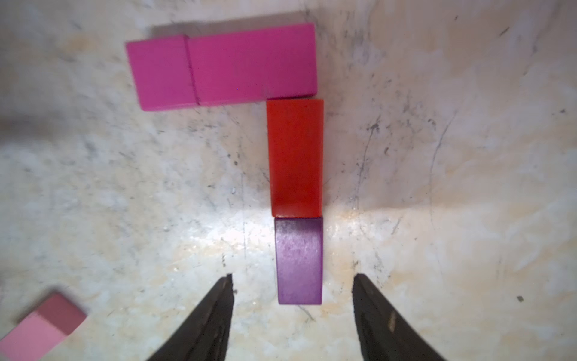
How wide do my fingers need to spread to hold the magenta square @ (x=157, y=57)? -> About 3.0 cm.
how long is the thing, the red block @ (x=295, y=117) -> 6.1 cm or so.
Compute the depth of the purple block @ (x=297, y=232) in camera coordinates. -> The purple block @ (x=297, y=232) sits about 12.2 cm away.
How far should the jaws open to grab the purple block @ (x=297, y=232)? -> 2.9 cm or so.
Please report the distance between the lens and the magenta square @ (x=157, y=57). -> Approximately 10.0 cm.
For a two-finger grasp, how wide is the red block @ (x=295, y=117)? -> It's about 2.9 cm across.
